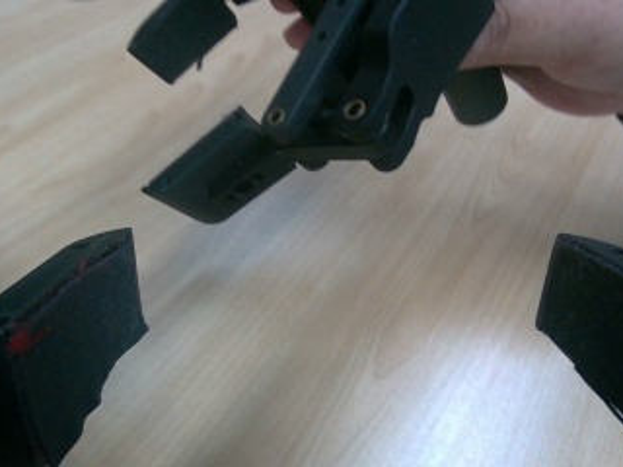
Input: If I drew a straight line from the point at column 195, row 234 to the point at column 86, row 96, how long would it be?
[A] 14.4 cm [B] 22.0 cm
Output: [A] 14.4 cm
Input: Report the depth value at the point at column 557, row 322.
[A] 15.1 cm [B] 8.7 cm
Output: [B] 8.7 cm
Input: The point at column 195, row 234 — depth?
[A] 53.7 cm [B] 25.2 cm
Output: [B] 25.2 cm
Input: What is the depth value of the point at column 353, row 226?
[A] 14.1 cm [B] 7.3 cm [C] 51.6 cm [D] 27.0 cm
Output: [D] 27.0 cm
Input: How far is the point at column 86, row 96 from me, looking through this camera?
[A] 47.2 cm [B] 29.9 cm
Output: [B] 29.9 cm
